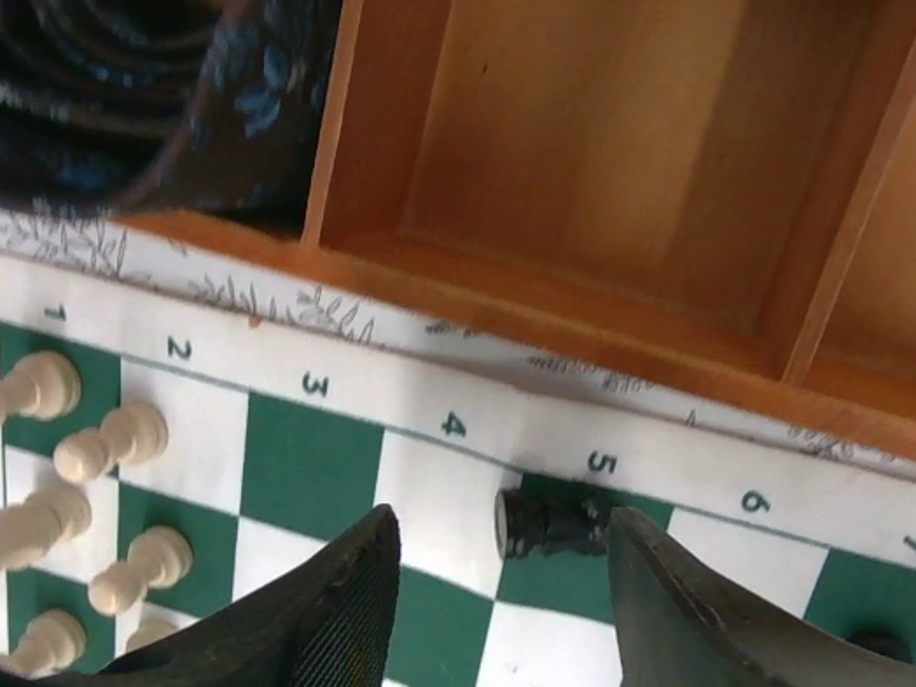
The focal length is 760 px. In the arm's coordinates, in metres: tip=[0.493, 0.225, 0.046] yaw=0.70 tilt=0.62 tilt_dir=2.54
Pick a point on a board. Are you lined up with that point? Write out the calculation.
Board: pixel (329, 427)
Where the gripper would land, going straight down: (535, 462)
Gap right in the picture: about -0.053 m
Gap up in the picture: about 0.007 m
Picture right, in the arm's axes = (cos(yaw), sin(yaw)) = (cos(0.70), sin(0.70)) = (0.765, 0.644)
Picture up, in the arm's axes = (-sin(yaw), cos(yaw)) = (-0.644, 0.765)
Move = gap right * picture right + gap up * picture up = -0.053 * (0.765, 0.644) + 0.007 * (-0.644, 0.765) = (-0.045, -0.029) m
Goal = tip + move = (0.493, 0.225) + (-0.045, -0.029) = (0.448, 0.196) m
Length of the move = sqrt((-0.045)^2 + (-0.029)^2) = 0.054 m
Lined up (within 0.02 m)? 0.054 >= 0.02, so no
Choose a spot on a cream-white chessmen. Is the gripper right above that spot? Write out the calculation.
Cream-white chessmen: pixel (35, 392)
Where the gripper would land, going straight down: (535, 462)
Gap right in the picture: about -0.128 m
Gap up in the picture: about 0.016 m
Picture right, in the arm's axes = (cos(yaw), sin(yaw)) = (cos(0.70), sin(0.70)) = (0.765, 0.644)
Picture up, in the arm's axes = (-sin(yaw), cos(yaw)) = (-0.644, 0.765)
Move = gap right * picture right + gap up * picture up = -0.128 * (0.765, 0.644) + 0.016 * (-0.644, 0.765) = (-0.108, -0.070) m
Goal = tip + move = (0.493, 0.225) + (-0.108, -0.070) = (0.385, 0.155) m
Length of the move = sqrt((-0.108)^2 + (-0.070)^2) = 0.129 m
Lined up (within 0.02 m)? 0.129 >= 0.02, so no
